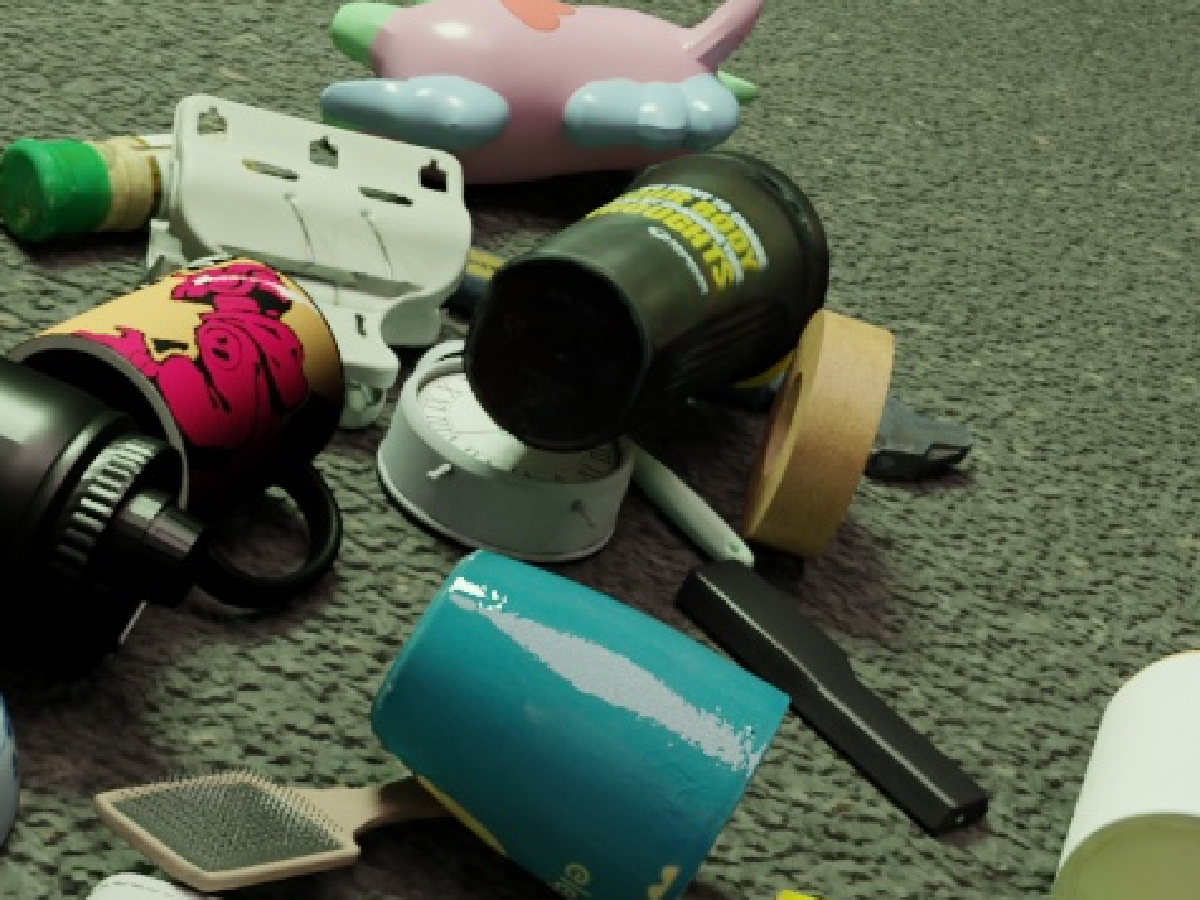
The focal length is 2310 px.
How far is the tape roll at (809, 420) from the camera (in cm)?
89.4
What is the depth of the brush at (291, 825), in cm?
66.0
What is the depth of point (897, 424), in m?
0.996
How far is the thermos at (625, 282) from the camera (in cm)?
88.8
